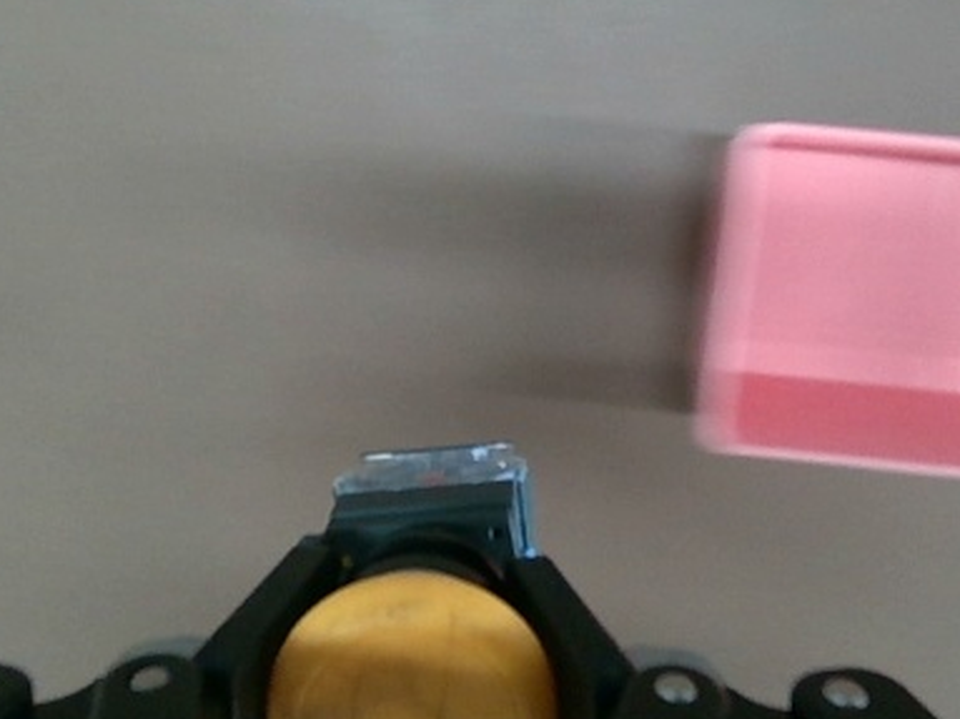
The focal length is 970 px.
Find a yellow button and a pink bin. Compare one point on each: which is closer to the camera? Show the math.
Yellow button: pixel (412, 685), depth ≈ 11.9 cm
Pink bin: pixel (941, 306), depth ≈ 37.4 cm
Compare the depths: 11.9 < 37.4
Closer: yellow button
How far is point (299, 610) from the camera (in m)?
0.135
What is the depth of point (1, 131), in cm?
38.1
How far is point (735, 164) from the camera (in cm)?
36.8
